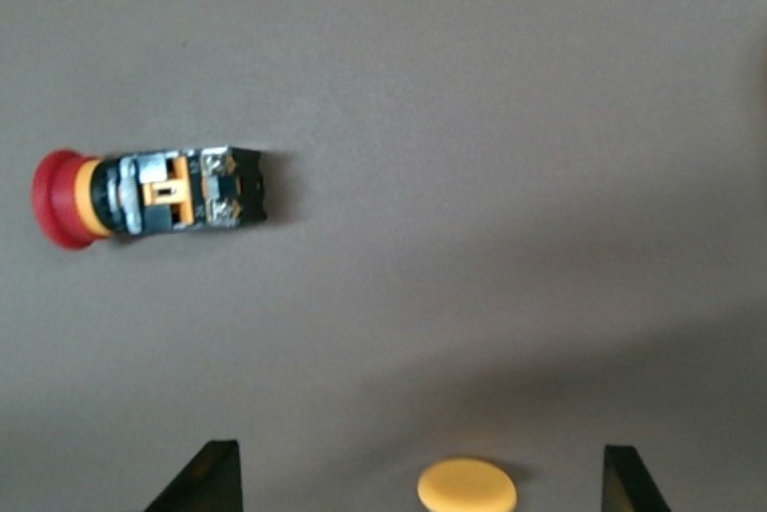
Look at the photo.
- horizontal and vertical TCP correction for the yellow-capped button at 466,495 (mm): right 10, then down 52
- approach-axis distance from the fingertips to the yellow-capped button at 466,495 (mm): 74
